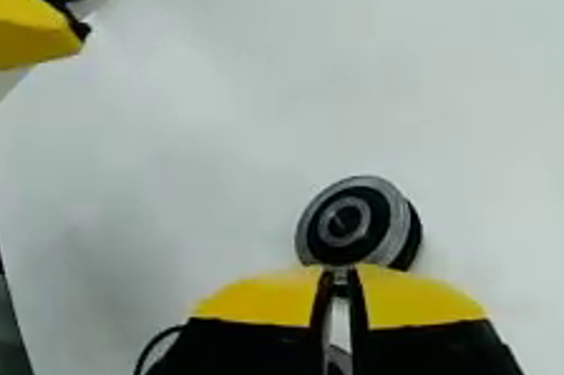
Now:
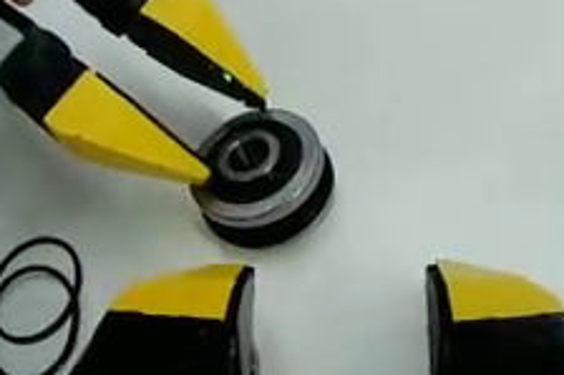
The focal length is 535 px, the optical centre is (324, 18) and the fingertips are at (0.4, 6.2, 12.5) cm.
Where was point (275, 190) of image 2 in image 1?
[372, 248]
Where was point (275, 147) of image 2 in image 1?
[366, 211]
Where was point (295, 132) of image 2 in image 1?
[381, 193]
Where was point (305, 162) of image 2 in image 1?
[394, 219]
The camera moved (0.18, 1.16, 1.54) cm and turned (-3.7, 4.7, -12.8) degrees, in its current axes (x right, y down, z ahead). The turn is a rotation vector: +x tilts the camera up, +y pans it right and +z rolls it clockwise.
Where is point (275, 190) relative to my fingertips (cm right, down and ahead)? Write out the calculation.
In image 1: (372, 248)
Lens distortion: too large to triangulate
Depth: about 14.2 cm
Right of the camera: about -1.3 cm
Down from the camera: about 4.8 cm
Offset = (right, down, depth) - fingertips = (-1.3, 4.8, 14.2) - (0.4, 6.2, 12.5) = (-1.7, -1.4, 1.7) cm
Would closing now pinch that exact spot? no
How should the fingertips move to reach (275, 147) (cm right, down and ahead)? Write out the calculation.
In image 1: (366, 211)
Lens distortion: too large to triangulate
Depth: about 15.1 cm
Right of the camera = (x - centre x) * depth / focal length = (275 - 324) * 15.1 / 535 = -1.4 cm
Down from the camera = (y - centre y) * depth / focal length = (147 - 18) * 15.1 / 535 = 3.6 cm
Offset = (right, down, depth) - fingertips = (-1.4, 3.6, 15.1) - (0.4, 6.2, 12.5) = (-1.8, -2.6, 2.6) cm
Would closing now pinch that exact spot? no
